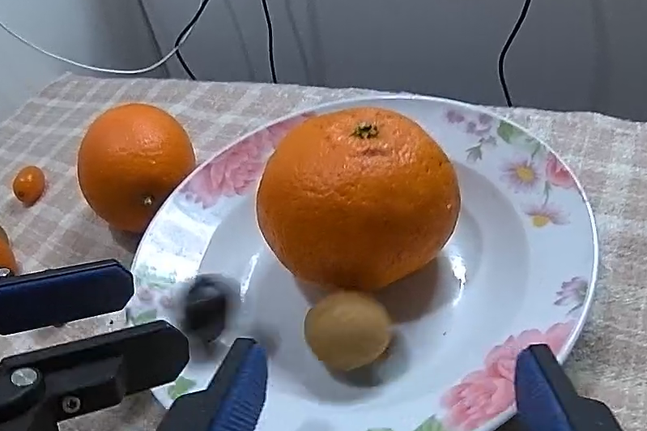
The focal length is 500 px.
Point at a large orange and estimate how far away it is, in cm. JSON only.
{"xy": [358, 197], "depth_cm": 15.8}
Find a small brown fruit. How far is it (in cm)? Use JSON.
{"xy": [349, 328], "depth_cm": 15.6}
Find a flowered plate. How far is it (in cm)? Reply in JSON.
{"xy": [515, 273], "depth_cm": 17.8}
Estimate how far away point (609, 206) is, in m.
0.217
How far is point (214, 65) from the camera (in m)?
0.575
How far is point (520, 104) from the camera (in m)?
0.448
